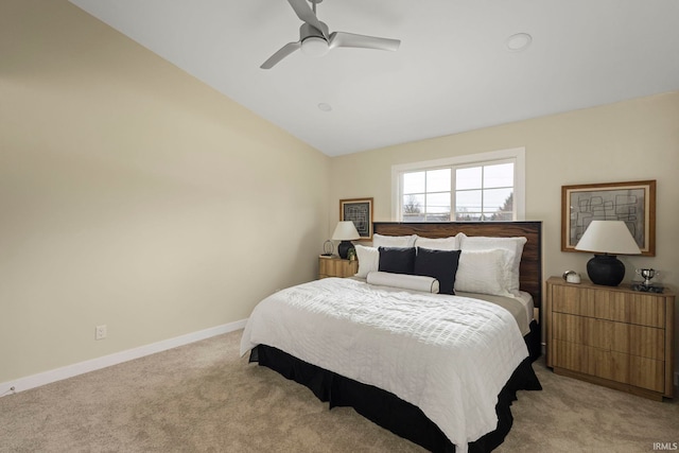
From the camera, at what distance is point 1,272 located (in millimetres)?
2299

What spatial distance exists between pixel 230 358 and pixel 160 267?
3.93 ft

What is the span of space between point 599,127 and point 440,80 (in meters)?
1.58

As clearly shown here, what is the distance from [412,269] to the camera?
10.2ft

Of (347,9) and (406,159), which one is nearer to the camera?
(347,9)

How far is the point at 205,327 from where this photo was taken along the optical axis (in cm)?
352

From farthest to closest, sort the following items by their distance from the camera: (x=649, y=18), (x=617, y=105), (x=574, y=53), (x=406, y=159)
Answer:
(x=406, y=159) → (x=617, y=105) → (x=574, y=53) → (x=649, y=18)

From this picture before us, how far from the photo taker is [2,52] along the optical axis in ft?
7.49

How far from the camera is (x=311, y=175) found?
4.78 metres

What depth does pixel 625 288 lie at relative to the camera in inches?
96.3

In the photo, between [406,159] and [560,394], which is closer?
[560,394]

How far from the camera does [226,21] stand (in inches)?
99.0

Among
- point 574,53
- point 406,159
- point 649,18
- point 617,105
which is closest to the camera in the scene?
point 649,18

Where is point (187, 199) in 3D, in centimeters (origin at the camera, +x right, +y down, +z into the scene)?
(-170, -30, 334)

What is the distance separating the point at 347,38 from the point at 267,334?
91.8 inches

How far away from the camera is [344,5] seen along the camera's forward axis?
7.17ft

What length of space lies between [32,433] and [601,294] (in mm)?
4181

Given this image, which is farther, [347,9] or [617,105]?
[617,105]

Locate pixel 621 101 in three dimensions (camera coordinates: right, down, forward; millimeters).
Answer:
(2570, -1142, 2727)

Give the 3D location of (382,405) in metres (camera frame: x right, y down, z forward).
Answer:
(0.27, 1.12, 1.87)

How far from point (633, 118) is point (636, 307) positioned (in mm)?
1672

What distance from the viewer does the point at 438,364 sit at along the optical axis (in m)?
1.57

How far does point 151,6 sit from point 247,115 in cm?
148
